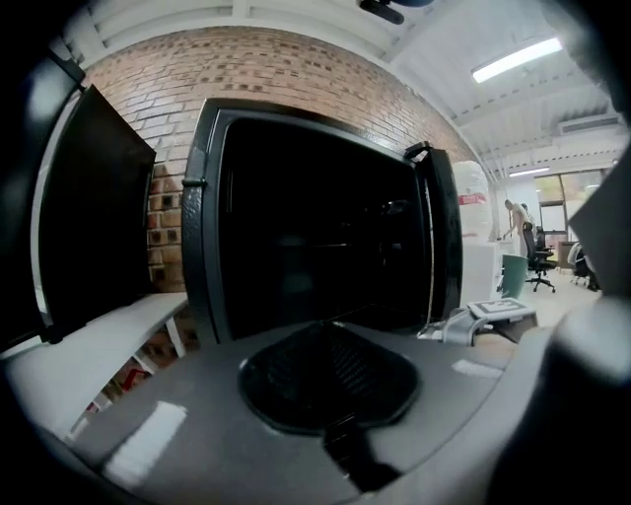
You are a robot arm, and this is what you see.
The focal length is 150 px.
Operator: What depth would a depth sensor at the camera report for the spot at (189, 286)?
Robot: It's about 4.6 inches away.
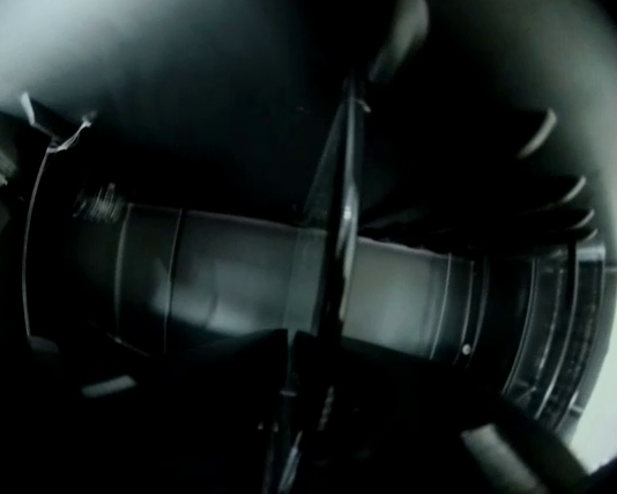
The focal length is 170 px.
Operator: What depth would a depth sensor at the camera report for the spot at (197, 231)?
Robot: It's about 9.7 inches away.
